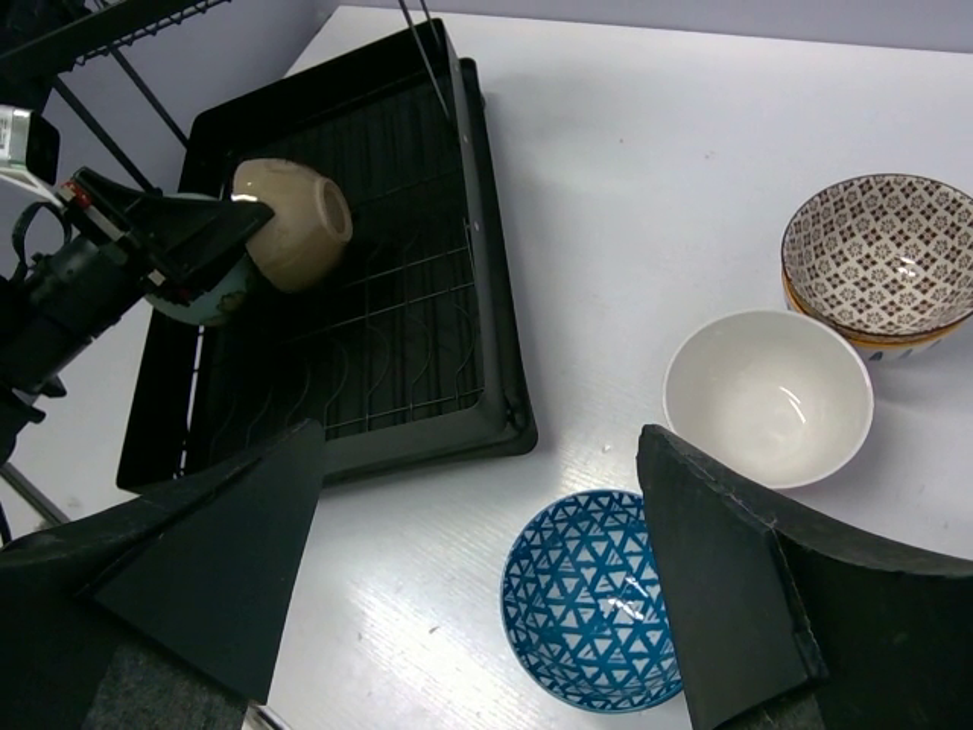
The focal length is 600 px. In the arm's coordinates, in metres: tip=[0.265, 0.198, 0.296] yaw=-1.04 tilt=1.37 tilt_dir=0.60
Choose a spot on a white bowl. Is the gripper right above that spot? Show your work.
White bowl: pixel (765, 391)
Going straight down, the gripper lands at: (633, 577)
Error right in the image ≈ 0.098 m
Error up in the image ≈ 0.116 m
Image right, in the arm's axes = (cos(yaw), sin(yaw)) = (cos(-1.04), sin(-1.04)) = (0.506, -0.862)
Image up, in the arm's axes = (-sin(yaw), cos(yaw)) = (0.862, 0.506)
Move = error right × image right + error up × image up = 0.098 × (0.506, -0.862) + 0.116 × (0.862, 0.506) = (0.150, -0.026) m
Target = tip + move = (0.265, 0.198) + (0.150, -0.026) = (0.415, 0.172) m
Length of the move = √(0.150² + (-0.026)²) = 0.152 m
Lined up (within 0.02 m)? 0.152 ≥ 0.02, so no
